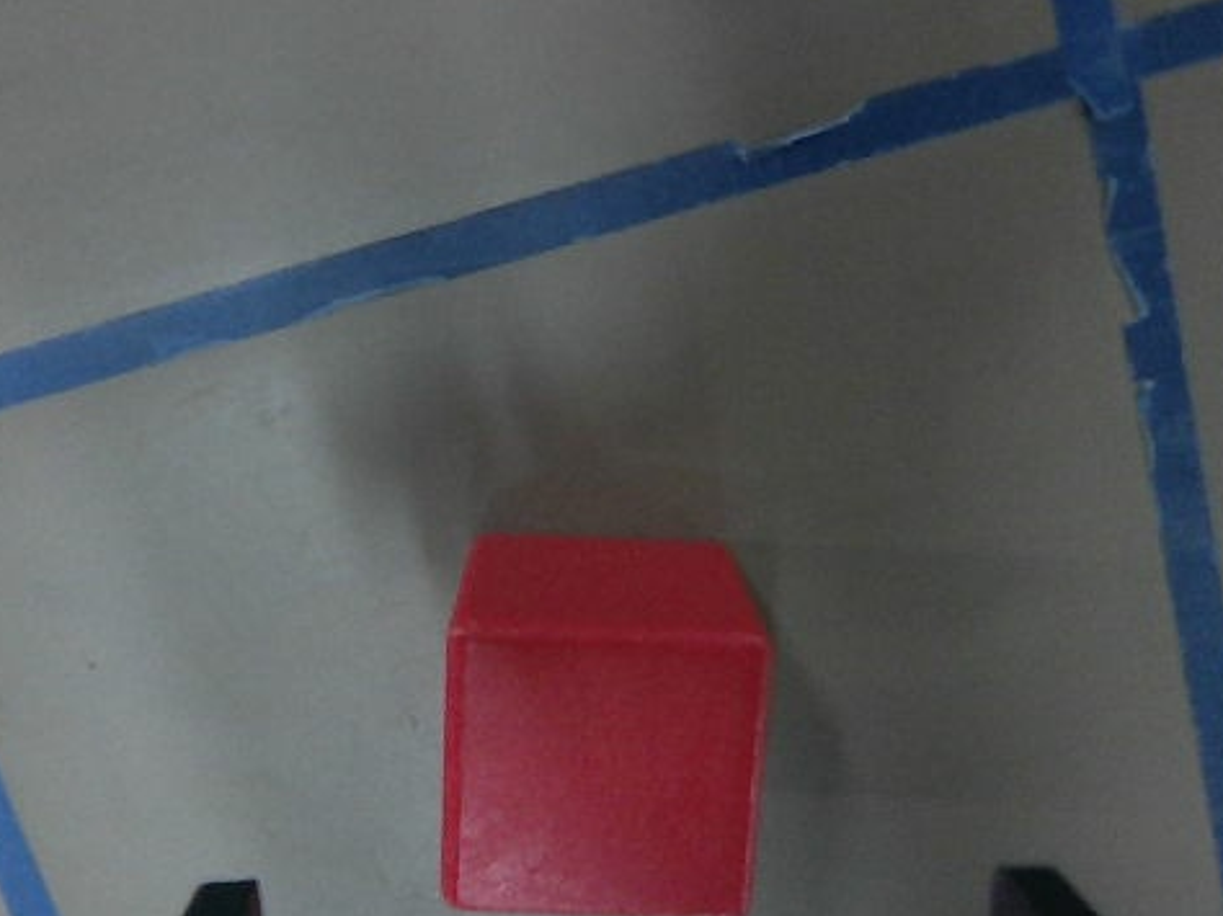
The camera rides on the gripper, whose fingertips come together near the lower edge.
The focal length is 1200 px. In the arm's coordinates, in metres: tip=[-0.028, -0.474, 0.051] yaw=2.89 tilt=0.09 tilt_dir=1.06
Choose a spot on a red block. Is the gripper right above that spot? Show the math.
Red block: pixel (605, 726)
Going straight down, the gripper lands at: (610, 807)
Error right in the image ≈ -0.001 m
Error up in the image ≈ 0.013 m
Image right, in the arm's axes = (cos(yaw), sin(yaw)) = (cos(2.89), sin(2.89)) = (-0.969, 0.249)
Image up, in the arm's axes = (-sin(yaw), cos(yaw)) = (-0.249, -0.969)
Move = error right × image right + error up × image up = -0.001 × (-0.969, 0.249) + 0.013 × (-0.249, -0.969) = (-0.002, -0.013) m
Goal = tip + move = (-0.028, -0.474) + (-0.002, -0.013) = (-0.030, -0.487) m
Length of the move = √((-0.002)² + (-0.013)²) = 0.013 m
Lined up (within 0.02 m)? 0.013 < 0.02, so yes
